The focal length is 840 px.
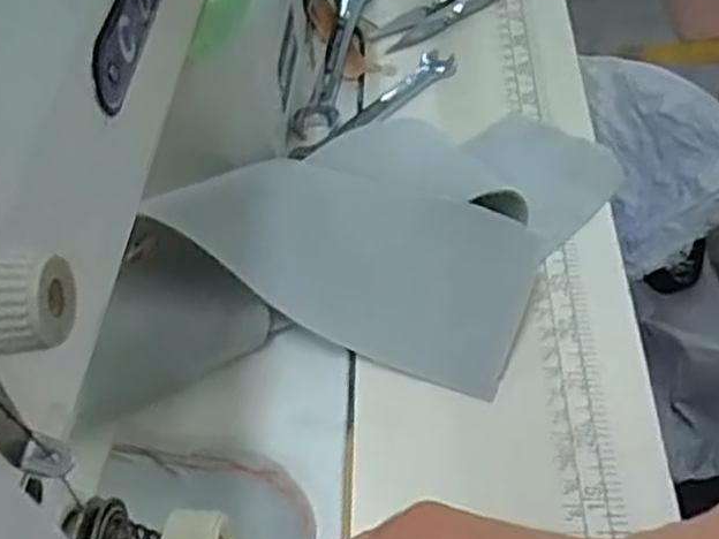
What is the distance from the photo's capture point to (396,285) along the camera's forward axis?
37.2 centimetres

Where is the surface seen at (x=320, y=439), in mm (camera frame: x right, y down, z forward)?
(-16, 69, 341)

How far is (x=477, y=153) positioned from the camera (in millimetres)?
402

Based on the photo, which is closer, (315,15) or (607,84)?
(315,15)

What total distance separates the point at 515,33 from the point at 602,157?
0.368 ft

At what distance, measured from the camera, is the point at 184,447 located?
33.3 centimetres

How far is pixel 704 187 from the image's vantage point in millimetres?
784

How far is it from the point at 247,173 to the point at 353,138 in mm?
52

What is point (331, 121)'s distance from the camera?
454 mm

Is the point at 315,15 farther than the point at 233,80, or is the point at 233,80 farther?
the point at 315,15

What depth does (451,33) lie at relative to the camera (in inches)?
19.05

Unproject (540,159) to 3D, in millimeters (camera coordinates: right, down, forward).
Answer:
(89, -54, 411)

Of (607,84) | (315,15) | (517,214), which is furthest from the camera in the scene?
(607,84)

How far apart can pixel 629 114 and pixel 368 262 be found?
28.17 inches

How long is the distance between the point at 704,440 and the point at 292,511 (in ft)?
2.68

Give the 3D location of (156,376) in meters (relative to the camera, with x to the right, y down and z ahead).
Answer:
(-0.082, 0.043, 0.343)

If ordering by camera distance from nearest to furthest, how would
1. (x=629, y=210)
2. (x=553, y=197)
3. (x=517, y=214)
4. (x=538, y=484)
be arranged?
(x=538, y=484) → (x=517, y=214) → (x=553, y=197) → (x=629, y=210)

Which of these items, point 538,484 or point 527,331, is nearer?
point 538,484

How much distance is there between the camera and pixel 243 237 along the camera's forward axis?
1.201 feet

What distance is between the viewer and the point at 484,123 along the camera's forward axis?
43.8 cm

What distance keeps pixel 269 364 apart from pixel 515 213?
0.401 ft

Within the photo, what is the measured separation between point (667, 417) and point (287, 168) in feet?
2.48

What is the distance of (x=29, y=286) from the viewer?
0.372 feet
